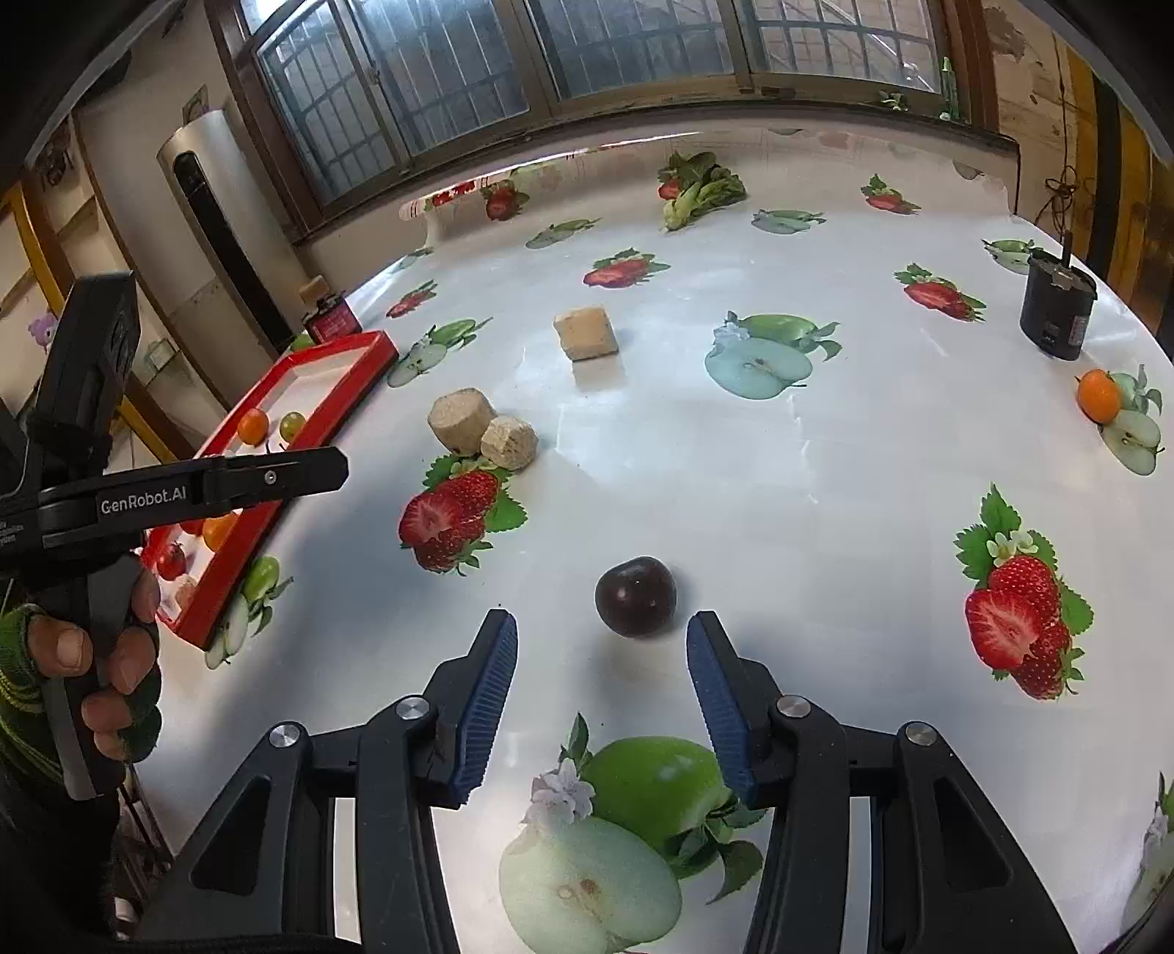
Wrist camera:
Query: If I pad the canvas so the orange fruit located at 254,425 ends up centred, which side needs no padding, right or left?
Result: right
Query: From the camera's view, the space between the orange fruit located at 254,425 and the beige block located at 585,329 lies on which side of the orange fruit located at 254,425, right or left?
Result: right
